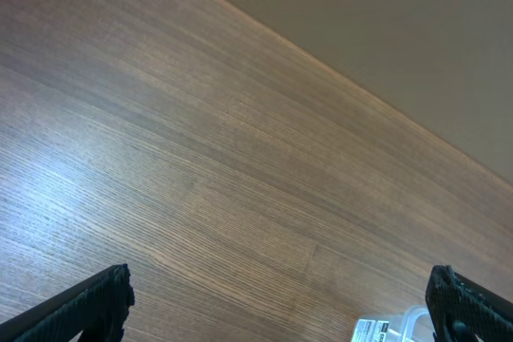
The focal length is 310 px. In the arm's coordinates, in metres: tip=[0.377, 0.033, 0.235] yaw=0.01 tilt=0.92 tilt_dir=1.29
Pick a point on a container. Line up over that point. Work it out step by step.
Container: at (411, 329)
Going straight down, the gripper lands at: (189, 297)
Error right in the image ≈ 0.186 m
Error up in the image ≈ -0.025 m
Image right, in the arm's axes = (cos(yaw), sin(yaw)) = (cos(0.01), sin(0.01)) = (1.000, 0.010)
Image up, in the arm's axes = (-sin(yaw), cos(yaw)) = (-0.010, 1.000)
Move = error right * image right + error up * image up = 0.186 * (1.000, 0.010) + (-0.025) * (-0.010, 1.000) = (0.186, -0.023) m
Goal = tip + move = (0.377, 0.033) + (0.186, -0.023) = (0.563, 0.010) m
Length of the move = sqrt(0.186^2 + (-0.023)^2) = 0.187 m
Lined up before the move (within 0.02 m)? 0.187 >= 0.02, so no
